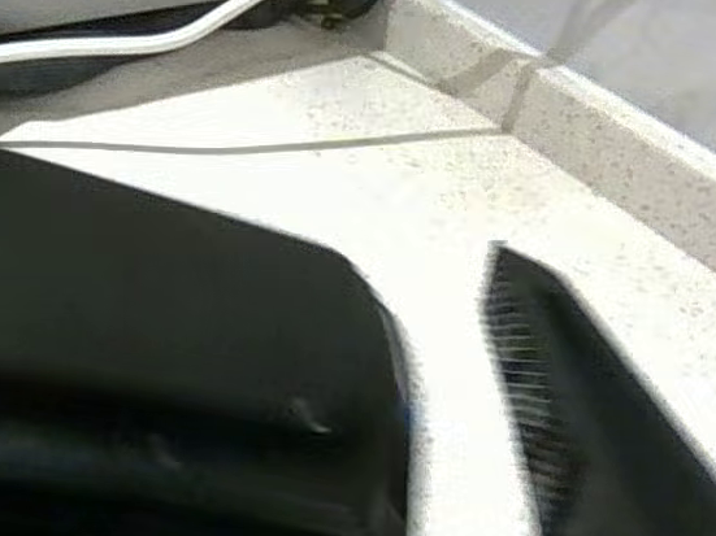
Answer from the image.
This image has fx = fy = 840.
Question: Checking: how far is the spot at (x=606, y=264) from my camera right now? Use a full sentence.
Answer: The distance from the camera to the spot at (x=606, y=264) is 43.9 centimeters.

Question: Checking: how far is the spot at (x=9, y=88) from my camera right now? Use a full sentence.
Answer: The distance from the camera to the spot at (x=9, y=88) is 42.5 centimeters.

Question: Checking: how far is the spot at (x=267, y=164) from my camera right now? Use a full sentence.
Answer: The distance from the camera to the spot at (x=267, y=164) is 44.5 centimeters.

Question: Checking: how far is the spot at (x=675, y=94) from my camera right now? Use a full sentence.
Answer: The distance from the camera to the spot at (x=675, y=94) is 46.7 centimeters.

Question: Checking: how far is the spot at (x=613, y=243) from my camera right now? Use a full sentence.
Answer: The distance from the camera to the spot at (x=613, y=243) is 45.6 centimeters.

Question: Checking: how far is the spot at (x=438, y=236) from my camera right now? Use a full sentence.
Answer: The distance from the camera to the spot at (x=438, y=236) is 42.8 centimeters.

